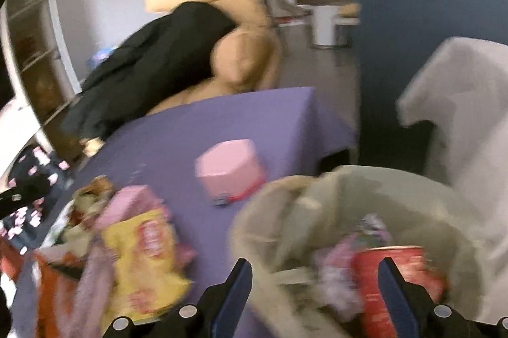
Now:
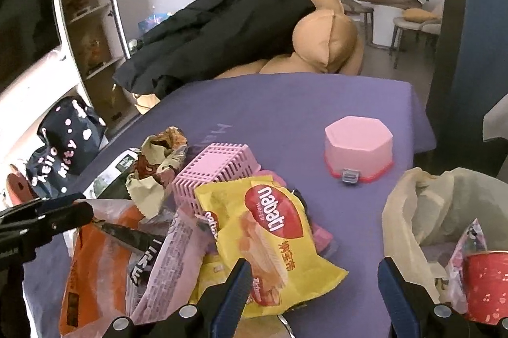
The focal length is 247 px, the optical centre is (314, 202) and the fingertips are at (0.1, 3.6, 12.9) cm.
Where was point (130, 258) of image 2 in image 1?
[76, 288]
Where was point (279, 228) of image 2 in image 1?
[157, 253]
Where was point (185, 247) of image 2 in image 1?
[98, 277]
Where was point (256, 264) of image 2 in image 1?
[140, 283]
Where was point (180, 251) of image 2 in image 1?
[94, 280]
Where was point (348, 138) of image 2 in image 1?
[213, 166]
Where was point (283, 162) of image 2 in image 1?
[178, 193]
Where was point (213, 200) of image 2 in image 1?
[114, 237]
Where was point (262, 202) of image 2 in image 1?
[147, 234]
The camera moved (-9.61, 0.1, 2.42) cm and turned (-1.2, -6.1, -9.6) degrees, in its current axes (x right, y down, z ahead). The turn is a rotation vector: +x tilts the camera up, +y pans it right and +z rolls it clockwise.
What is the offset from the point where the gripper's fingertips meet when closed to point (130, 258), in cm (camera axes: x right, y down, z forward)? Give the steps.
Match in image 1: (76, 288)
Lens distortion: too large to triangulate
Depth by eye ≈ 15.1 cm
Right of the camera ≈ -14.4 cm
Down from the camera ≈ 4.4 cm
Offset = (right, down, depth) − fingertips = (-14.4, 4.4, 15.1) − (0.1, 3.6, 12.9) = (-14.5, 0.8, 2.2) cm
Would closing now pinch that exact spot? no
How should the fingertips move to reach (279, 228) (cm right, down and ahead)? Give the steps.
Match in image 1: (157, 253)
Lens distortion: too large to triangulate
Depth by eye ≈ 16.1 cm
Right of the camera = (x − centre x) × depth / focal length = (279 − 314) × 16.1 / 247 = -2.3 cm
Down from the camera = (y − centre y) × depth / focal length = (228 − 202) × 16.1 / 247 = 1.7 cm
Offset = (right, down, depth) − fingertips = (-2.3, 1.7, 16.1) − (0.1, 3.6, 12.9) = (-2.4, -1.9, 3.2) cm
Would closing now pinch that exact spot? no
